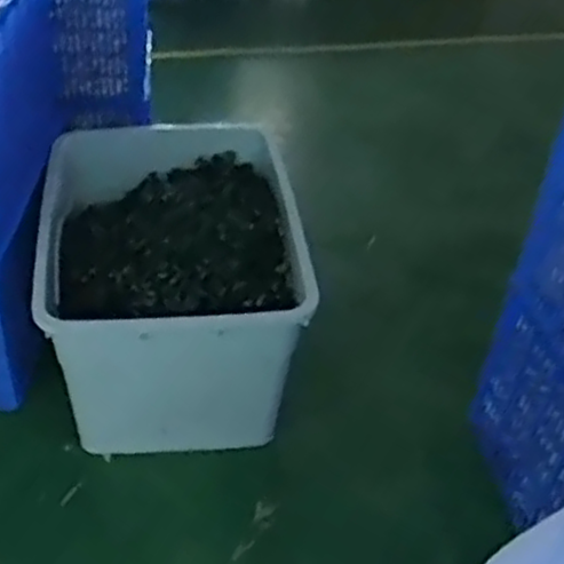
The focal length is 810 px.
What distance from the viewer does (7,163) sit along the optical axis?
144.8 centimetres

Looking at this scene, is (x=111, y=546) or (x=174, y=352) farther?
(x=111, y=546)

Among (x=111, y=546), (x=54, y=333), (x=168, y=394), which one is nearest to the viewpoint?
(x=54, y=333)

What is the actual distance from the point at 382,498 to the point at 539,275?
568mm

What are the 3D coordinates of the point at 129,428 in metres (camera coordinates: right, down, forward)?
(-0.304, 0.293, 1.595)

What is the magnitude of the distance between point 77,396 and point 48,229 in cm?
32.7

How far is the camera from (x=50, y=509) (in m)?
1.682

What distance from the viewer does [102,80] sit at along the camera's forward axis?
194.5cm

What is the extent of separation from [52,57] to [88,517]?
104.3 centimetres

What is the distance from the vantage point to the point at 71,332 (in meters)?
1.392

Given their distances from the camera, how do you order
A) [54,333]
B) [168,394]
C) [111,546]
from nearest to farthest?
[54,333], [168,394], [111,546]

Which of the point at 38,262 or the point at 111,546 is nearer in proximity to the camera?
the point at 38,262

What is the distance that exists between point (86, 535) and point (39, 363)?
39.1 cm

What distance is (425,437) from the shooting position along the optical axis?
6.153 ft

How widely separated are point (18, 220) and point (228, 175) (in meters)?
0.639

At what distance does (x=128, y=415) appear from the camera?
1.569m

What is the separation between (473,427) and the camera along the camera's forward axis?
192.6 centimetres

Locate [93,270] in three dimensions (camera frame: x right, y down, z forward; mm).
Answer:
(-366, -22, 1537)

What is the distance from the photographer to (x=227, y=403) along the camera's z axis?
62.41 inches

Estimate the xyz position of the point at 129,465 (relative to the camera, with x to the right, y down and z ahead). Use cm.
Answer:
(-32.1, 38.5, 167.9)

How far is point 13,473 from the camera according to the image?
1.668 metres

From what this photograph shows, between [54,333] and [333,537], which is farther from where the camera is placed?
[333,537]

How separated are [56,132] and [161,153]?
28.3cm
